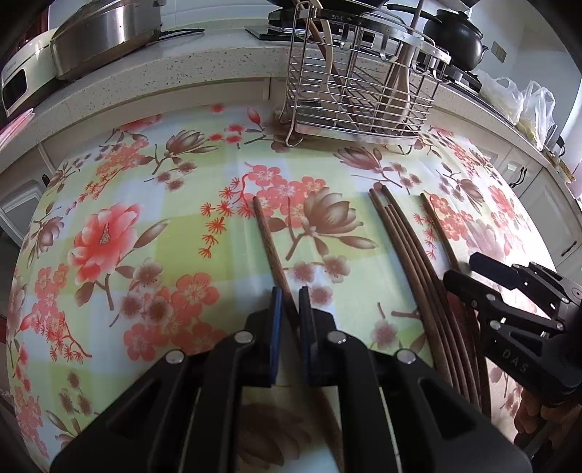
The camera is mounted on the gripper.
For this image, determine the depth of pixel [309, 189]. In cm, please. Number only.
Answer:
18.7
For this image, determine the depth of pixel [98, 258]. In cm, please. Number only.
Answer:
12.9
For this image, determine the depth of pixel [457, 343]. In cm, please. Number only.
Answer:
11.8
